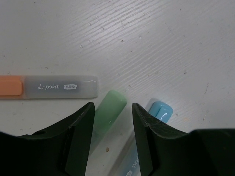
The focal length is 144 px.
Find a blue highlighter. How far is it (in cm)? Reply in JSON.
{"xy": [160, 111], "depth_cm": 15.5}
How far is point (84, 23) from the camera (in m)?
0.151
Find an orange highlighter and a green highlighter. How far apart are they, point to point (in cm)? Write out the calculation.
Orange highlighter: at (12, 88), depth ≈ 13.7 cm
Green highlighter: at (110, 110), depth ≈ 15.2 cm
Difference in the image plane ≈ 9.7 cm
Depth difference = 15.2 - 13.7 = 1.5 cm
Total distance = √(difference in the image plane² + depth difference²) = √(9.7² + 1.5²) = 9.8 cm
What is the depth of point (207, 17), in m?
0.162
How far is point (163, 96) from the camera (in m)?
0.167
